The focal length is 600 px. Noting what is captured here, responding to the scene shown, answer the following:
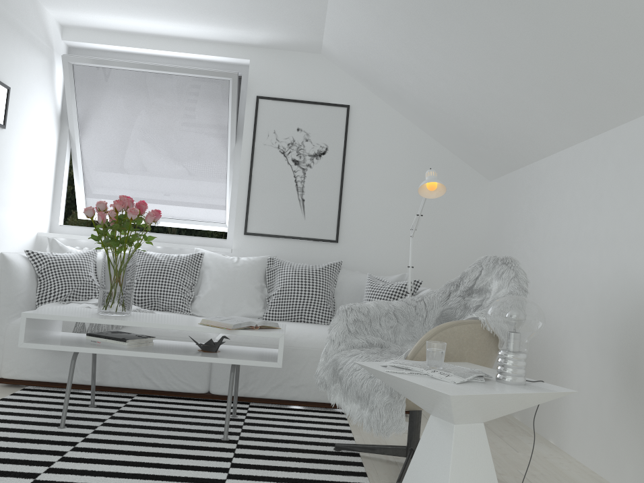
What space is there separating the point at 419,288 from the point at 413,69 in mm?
1399

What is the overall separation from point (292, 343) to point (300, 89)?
210 centimetres

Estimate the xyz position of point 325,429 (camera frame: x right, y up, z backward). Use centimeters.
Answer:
(2, -98, -309)

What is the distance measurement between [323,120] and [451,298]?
2190 millimetres

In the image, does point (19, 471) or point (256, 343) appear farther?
point (256, 343)

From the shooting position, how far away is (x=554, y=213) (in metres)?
3.44

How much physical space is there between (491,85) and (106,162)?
3.08 m

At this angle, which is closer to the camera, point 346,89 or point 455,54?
point 455,54

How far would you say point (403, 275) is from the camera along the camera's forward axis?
400 centimetres

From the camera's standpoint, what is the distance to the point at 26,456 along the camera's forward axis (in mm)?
2324

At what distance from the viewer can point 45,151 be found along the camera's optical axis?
4.43 metres

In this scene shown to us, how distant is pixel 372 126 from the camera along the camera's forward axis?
15.2 feet

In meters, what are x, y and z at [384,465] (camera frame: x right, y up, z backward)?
(0.27, -0.98, -2.59)

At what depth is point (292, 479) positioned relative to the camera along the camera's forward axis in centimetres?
232

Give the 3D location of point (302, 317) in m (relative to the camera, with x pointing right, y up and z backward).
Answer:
(-0.13, -0.50, -3.95)

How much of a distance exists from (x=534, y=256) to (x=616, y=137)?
1.03 m

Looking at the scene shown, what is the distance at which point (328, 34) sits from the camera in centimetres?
419

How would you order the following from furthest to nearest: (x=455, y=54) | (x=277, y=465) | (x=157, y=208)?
1. (x=157, y=208)
2. (x=455, y=54)
3. (x=277, y=465)

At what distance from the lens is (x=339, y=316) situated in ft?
9.28

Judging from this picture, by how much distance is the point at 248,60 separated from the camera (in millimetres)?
4651

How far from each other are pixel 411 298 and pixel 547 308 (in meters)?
0.96

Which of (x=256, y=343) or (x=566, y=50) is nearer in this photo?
(x=566, y=50)

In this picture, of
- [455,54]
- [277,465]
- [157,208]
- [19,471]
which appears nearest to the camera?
[19,471]
